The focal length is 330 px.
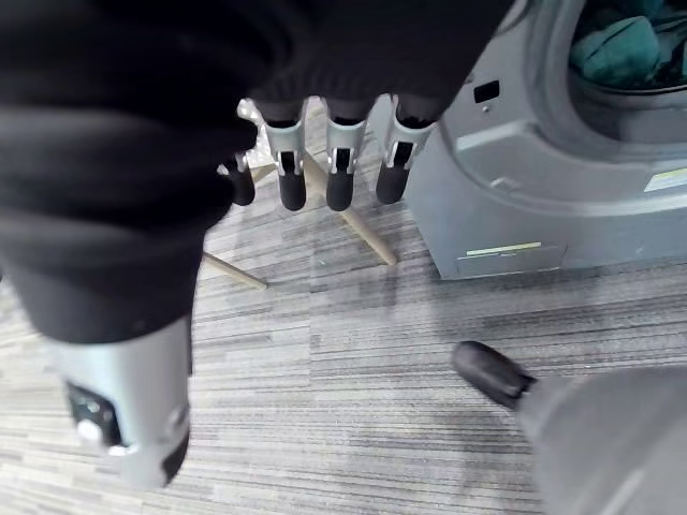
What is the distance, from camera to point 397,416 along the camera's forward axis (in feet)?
1.948

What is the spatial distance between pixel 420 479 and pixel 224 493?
0.424m

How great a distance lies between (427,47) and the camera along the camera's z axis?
7.2 cm

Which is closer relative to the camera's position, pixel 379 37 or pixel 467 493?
pixel 379 37

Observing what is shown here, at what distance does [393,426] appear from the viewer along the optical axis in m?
0.594

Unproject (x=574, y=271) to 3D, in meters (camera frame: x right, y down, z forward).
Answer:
(0.371, -0.007, 0.524)

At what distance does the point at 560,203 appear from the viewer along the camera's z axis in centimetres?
33.2

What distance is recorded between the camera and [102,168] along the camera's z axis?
0.146 feet

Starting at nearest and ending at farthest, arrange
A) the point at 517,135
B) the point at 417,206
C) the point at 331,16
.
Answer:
the point at 331,16 → the point at 517,135 → the point at 417,206

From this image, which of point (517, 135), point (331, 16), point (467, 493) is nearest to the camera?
point (331, 16)

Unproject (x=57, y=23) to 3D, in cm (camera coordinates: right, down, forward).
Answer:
(-3.1, -2.8, 3.7)

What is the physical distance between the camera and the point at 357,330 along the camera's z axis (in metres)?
0.655

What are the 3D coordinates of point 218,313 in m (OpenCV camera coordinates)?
(-0.284, 0.090, 0.812)

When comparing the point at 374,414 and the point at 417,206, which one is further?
the point at 374,414

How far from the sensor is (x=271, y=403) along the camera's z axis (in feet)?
2.322

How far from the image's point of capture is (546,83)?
0.211m

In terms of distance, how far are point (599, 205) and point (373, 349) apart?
413 millimetres

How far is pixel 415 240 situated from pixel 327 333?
25.3 cm

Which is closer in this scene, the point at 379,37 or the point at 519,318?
the point at 379,37

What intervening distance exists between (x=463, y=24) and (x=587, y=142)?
0.873 ft

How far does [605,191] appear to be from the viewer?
31.4 centimetres

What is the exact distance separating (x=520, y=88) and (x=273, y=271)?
2.047 ft

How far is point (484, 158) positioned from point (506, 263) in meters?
0.291
